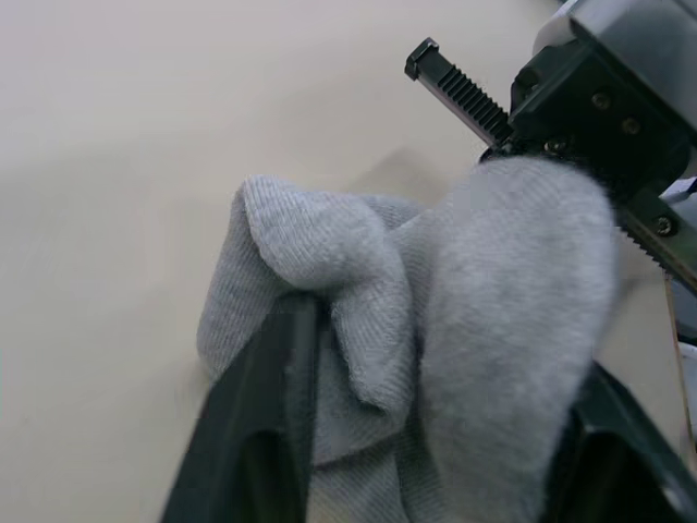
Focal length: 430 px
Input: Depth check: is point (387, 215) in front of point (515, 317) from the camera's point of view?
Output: No
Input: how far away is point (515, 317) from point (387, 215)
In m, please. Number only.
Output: 0.056
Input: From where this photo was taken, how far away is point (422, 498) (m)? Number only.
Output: 0.090
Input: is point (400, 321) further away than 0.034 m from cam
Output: Yes
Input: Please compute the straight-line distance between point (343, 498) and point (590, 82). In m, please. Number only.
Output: 0.106
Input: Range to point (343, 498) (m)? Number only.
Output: 0.091
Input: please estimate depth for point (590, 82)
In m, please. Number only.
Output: 0.095
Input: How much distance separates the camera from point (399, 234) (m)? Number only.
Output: 0.096
